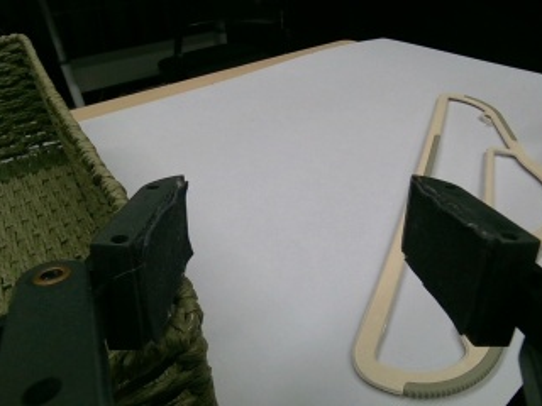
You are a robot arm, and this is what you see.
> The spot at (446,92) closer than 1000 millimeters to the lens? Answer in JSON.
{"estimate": true}
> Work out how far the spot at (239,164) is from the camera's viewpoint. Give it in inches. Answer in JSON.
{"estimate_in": 14.6}
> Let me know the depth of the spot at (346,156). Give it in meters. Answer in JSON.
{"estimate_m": 0.378}
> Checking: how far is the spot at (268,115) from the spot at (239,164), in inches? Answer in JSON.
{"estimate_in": 4.6}
